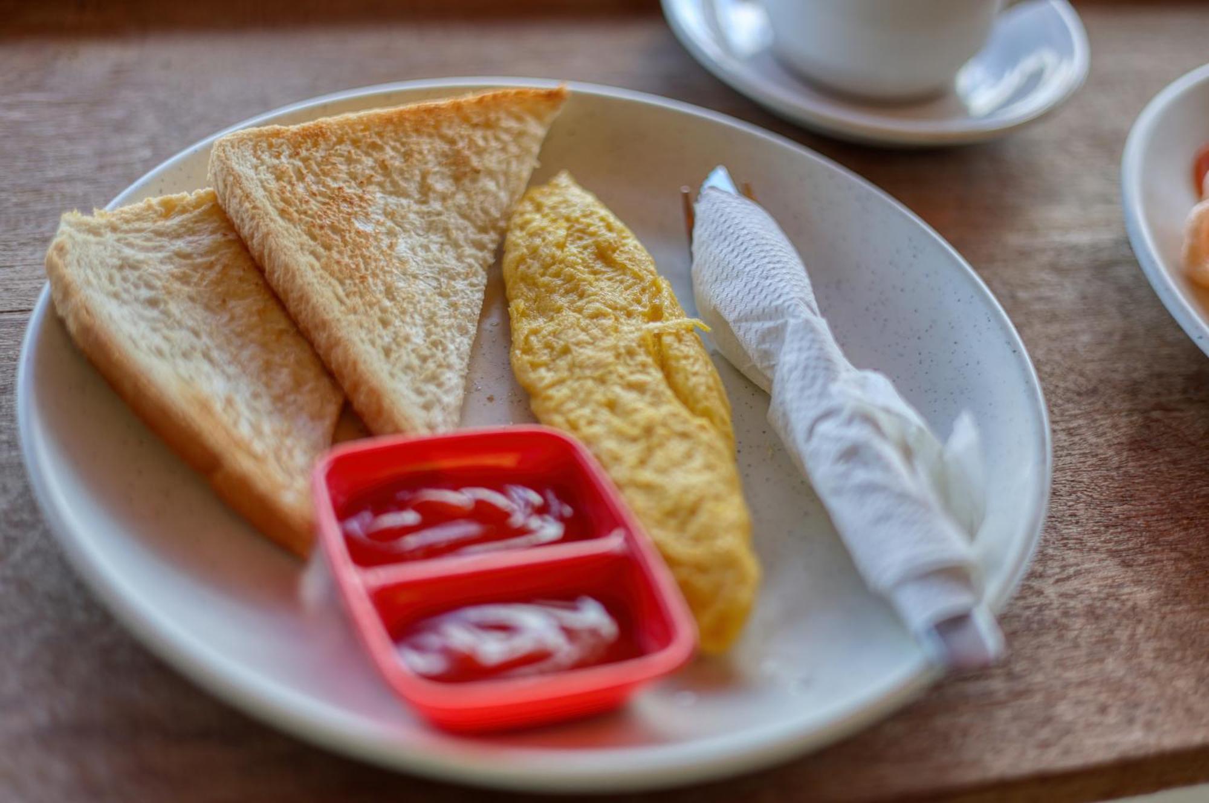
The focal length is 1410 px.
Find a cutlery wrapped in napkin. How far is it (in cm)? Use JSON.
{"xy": [849, 432], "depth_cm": 35.7}
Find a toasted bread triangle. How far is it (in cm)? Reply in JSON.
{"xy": [198, 349], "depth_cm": 37.1}
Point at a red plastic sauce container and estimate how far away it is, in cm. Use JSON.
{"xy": [504, 574], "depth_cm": 31.9}
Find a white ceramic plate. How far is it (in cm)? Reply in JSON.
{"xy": [807, 572], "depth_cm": 36.4}
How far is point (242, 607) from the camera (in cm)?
33.1
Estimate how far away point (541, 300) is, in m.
0.412
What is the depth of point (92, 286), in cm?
36.6
